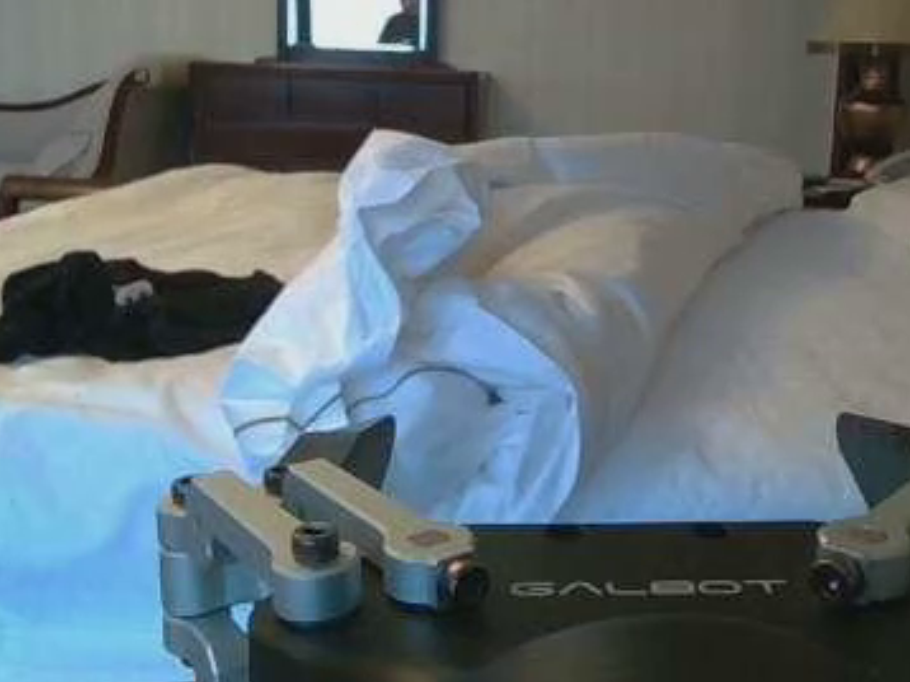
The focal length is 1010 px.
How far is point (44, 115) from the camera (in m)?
4.366
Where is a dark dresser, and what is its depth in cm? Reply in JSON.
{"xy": [263, 115], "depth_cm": 401.3}
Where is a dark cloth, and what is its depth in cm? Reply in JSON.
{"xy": [77, 306], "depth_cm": 110.8}
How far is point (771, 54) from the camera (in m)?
4.431
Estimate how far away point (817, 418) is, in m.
1.044
